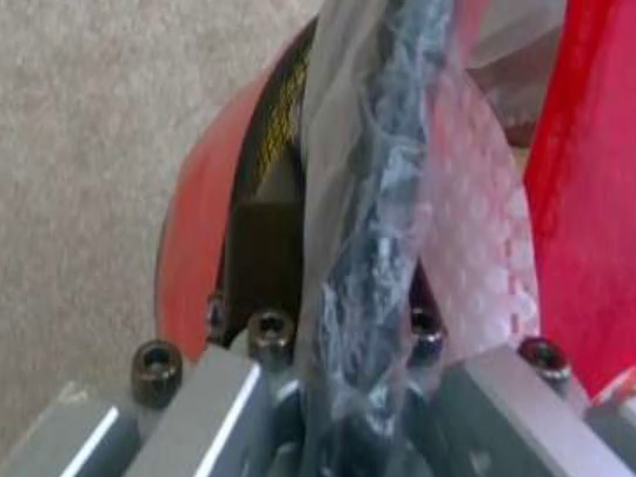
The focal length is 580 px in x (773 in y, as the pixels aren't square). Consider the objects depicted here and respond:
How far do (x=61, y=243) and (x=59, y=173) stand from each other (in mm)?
43

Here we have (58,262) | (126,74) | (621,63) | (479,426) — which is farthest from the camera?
(126,74)

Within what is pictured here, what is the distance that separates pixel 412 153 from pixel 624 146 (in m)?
0.049

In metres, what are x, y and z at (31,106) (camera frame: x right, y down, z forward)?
(-0.225, -0.077, 0.425)

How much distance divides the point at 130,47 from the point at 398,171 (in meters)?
0.453

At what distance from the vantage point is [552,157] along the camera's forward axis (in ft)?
0.389

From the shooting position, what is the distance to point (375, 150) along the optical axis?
0.289 feet

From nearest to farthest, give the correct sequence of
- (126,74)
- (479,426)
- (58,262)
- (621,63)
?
1. (479,426)
2. (621,63)
3. (58,262)
4. (126,74)

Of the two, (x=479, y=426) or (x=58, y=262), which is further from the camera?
(x=58, y=262)

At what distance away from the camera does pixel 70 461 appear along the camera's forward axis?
0.071m

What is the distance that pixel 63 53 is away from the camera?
1.476ft

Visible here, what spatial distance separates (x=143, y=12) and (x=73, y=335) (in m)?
0.234

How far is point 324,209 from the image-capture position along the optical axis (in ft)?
0.308

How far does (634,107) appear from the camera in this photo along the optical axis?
0.111 meters

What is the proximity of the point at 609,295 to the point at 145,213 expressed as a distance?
1.274ft

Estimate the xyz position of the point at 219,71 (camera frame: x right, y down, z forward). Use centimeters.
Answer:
(-9.5, -12.0, 53.6)

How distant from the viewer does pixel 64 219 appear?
417 mm

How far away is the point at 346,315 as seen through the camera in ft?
0.290

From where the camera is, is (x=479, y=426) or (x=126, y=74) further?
(x=126, y=74)

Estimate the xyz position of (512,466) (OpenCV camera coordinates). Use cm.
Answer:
(2.4, 2.2, 7.8)

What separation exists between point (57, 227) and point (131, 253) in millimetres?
58

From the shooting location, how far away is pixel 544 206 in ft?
0.404
